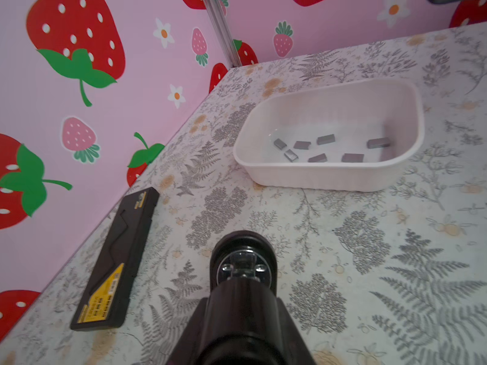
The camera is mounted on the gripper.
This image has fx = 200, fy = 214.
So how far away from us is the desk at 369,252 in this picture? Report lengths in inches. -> 9.4
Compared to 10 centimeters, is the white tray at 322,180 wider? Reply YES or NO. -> YES
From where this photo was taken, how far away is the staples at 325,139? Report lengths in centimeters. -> 35.0
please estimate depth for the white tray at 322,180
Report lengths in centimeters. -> 28.0
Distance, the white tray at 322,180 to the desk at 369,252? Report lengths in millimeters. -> 99
